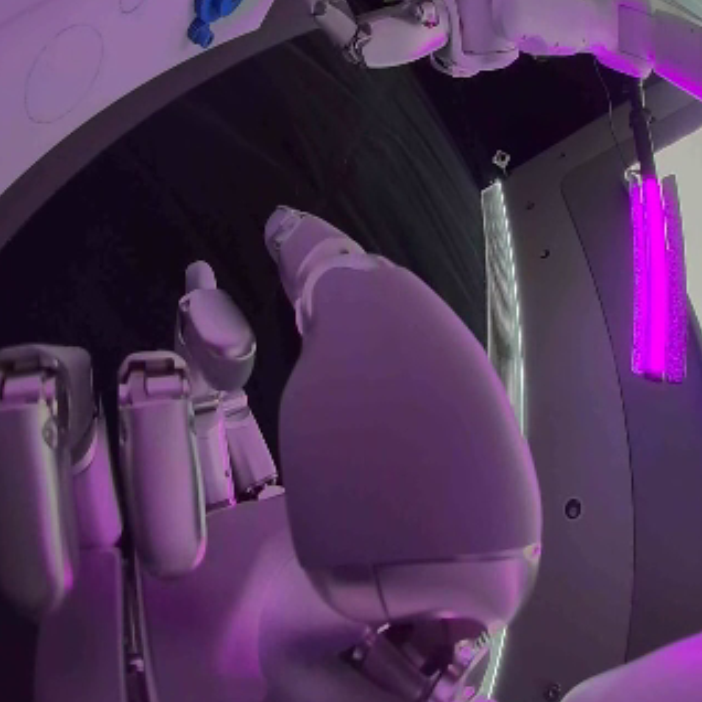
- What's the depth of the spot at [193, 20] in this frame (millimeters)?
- approximately 172 millimetres
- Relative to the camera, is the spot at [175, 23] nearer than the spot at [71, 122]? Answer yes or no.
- no
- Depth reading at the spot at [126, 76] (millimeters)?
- approximately 149 millimetres
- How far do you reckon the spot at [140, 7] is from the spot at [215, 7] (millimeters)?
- approximately 79 millimetres
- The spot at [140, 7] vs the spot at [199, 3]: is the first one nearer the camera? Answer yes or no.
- yes
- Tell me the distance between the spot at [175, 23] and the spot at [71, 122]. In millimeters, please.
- approximately 112 millimetres
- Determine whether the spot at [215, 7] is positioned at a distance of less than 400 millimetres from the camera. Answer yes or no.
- yes
